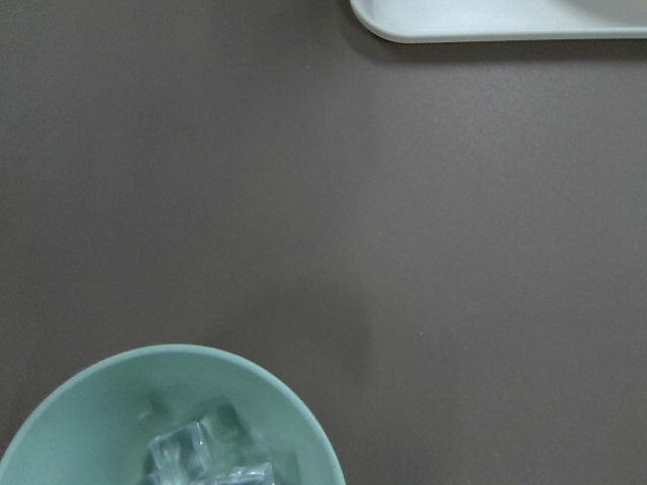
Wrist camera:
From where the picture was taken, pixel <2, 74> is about 26.2 cm away.
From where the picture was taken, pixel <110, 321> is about 23.3 cm away.
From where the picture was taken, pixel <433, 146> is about 25.2 cm away.
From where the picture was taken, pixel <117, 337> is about 23.1 cm away.
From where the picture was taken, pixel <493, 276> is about 23.7 cm away.
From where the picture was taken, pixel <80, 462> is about 19.5 cm away.
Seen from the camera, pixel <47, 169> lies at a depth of 25.0 cm.
